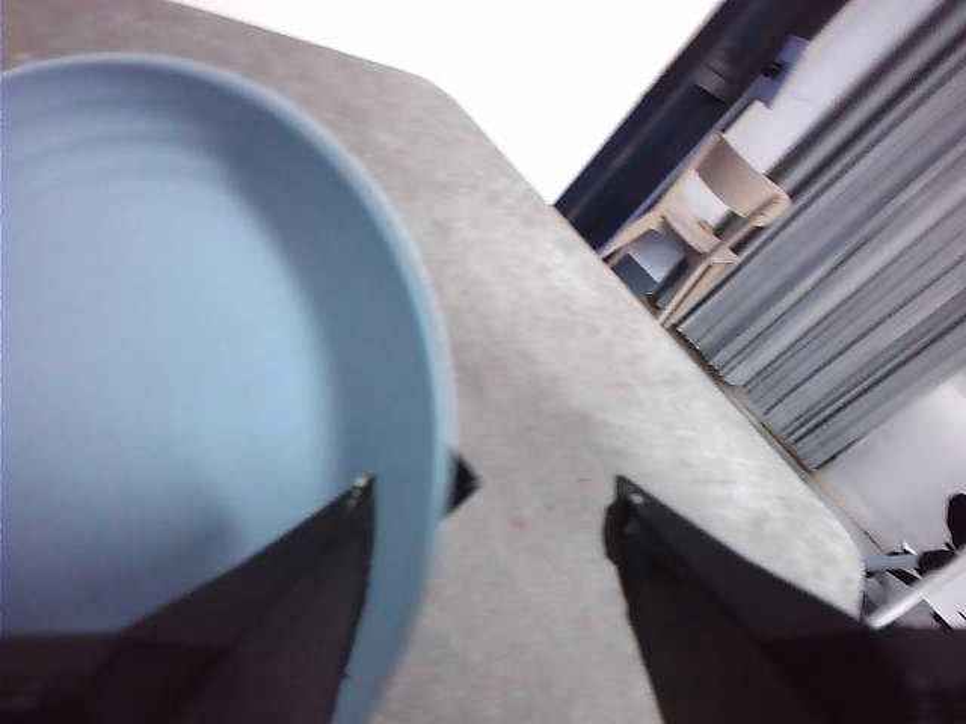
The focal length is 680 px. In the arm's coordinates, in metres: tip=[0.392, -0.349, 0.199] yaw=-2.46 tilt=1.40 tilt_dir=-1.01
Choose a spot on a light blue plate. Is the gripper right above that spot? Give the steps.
Light blue plate: pixel (222, 340)
Where the gripper would land: (354, 652)
Offset right in the picture ≈ -0.061 m
Offset up in the picture ≈ 0.090 m
Picture right, in the arm's axes = (cos(yaw), sin(yaw)) = (cos(-2.46), sin(-2.46)) = (-0.777, -0.630)
Picture up, in the arm's axes = (-sin(yaw), cos(yaw)) = (0.630, -0.777)
Move = offset right * picture right + offset up * picture up = -0.061 * (-0.777, -0.630) + 0.090 * (0.630, -0.777) = (0.104, -0.032) m
Target = tip + move = (0.392, -0.349) + (0.104, -0.032) = (0.496, -0.381) m
Length of the move = sqrt(0.104^2 + (-0.032)^2) = 0.109 m
Lined up (within 0.02 m)? 0.109 >= 0.02, so no
